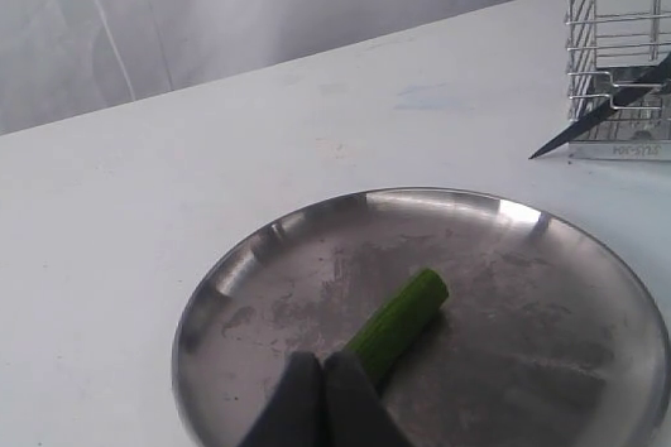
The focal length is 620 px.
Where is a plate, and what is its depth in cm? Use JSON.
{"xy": [531, 393], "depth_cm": 29.9}
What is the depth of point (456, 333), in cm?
33.7
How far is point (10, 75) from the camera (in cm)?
68.1
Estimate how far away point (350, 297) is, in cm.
37.3
